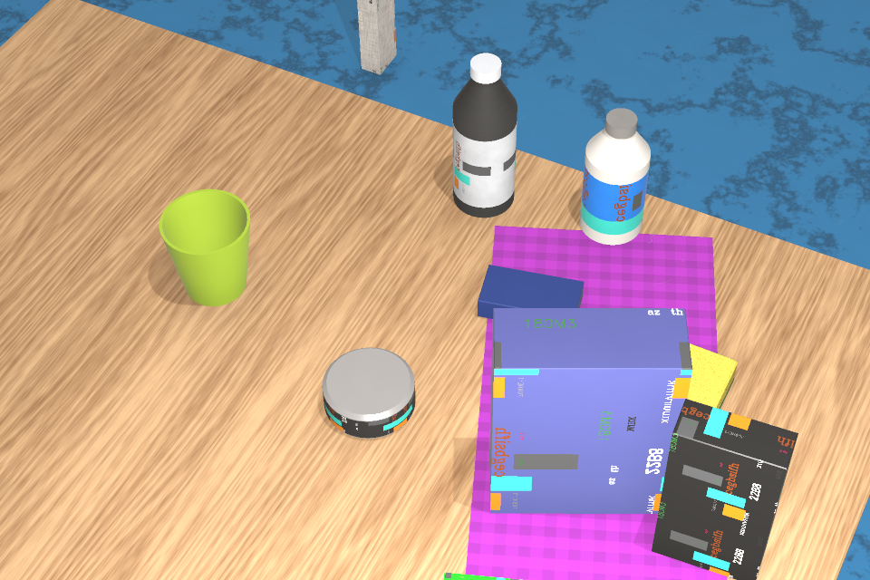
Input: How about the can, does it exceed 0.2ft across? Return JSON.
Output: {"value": true}
